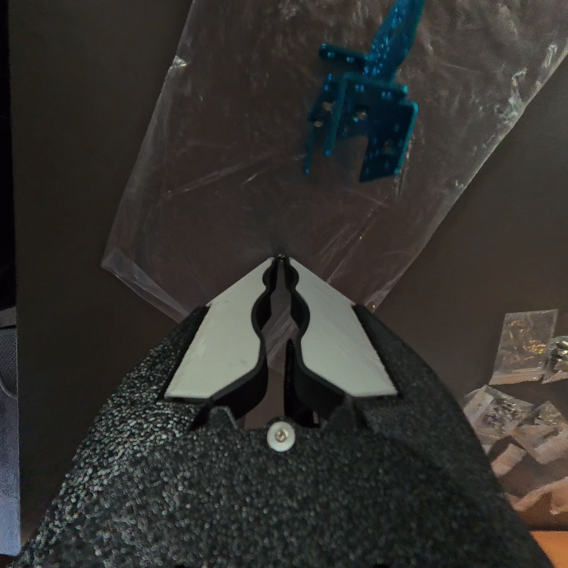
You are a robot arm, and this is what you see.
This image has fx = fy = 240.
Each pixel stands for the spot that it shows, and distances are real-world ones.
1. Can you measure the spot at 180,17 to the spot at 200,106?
About 3.8 cm apart.
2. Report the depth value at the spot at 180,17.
Its depth is about 11.8 cm.
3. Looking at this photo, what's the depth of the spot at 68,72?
I'd say 12.4 cm.
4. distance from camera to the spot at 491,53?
I'd say 12.5 cm.
